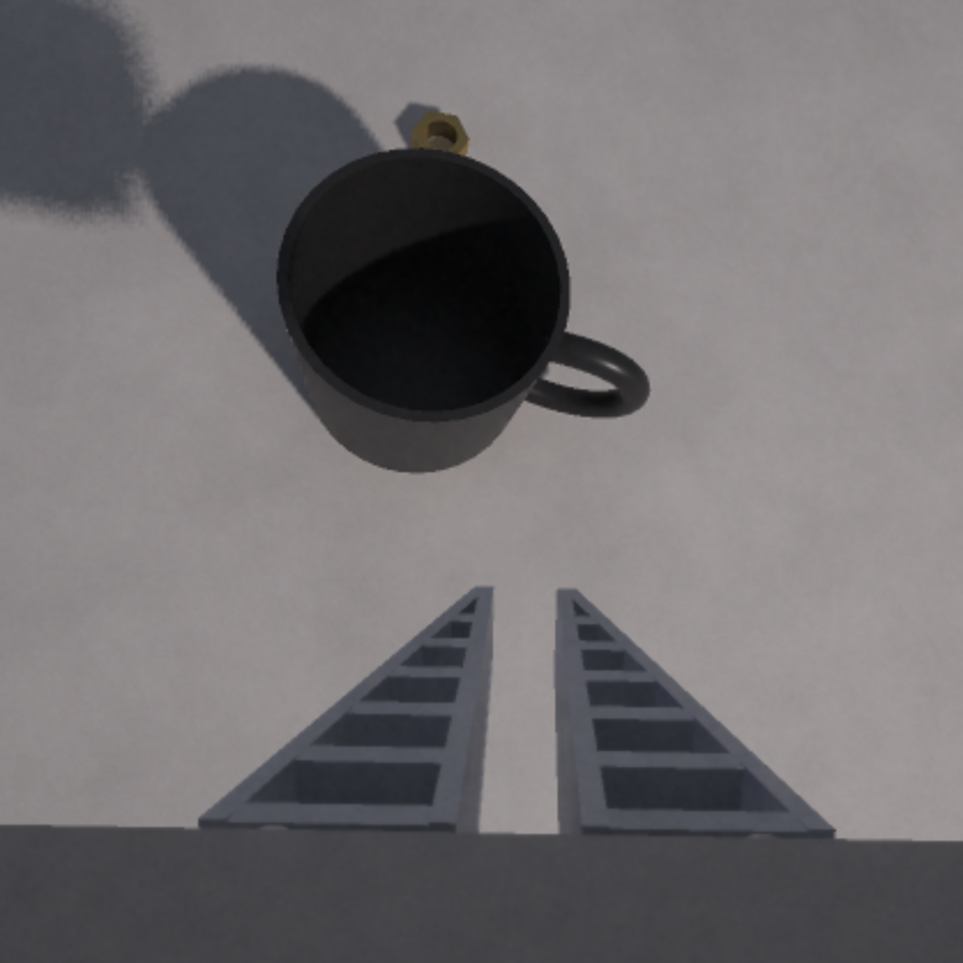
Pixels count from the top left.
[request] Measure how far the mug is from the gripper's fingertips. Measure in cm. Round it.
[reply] Around 19 cm to the mug.
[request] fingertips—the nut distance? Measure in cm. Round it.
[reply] 25 cm in a straight line.
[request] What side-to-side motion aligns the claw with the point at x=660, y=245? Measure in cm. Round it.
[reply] 5 cm right to line up with the point at x=660, y=245.
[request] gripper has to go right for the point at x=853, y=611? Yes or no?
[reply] Yes.
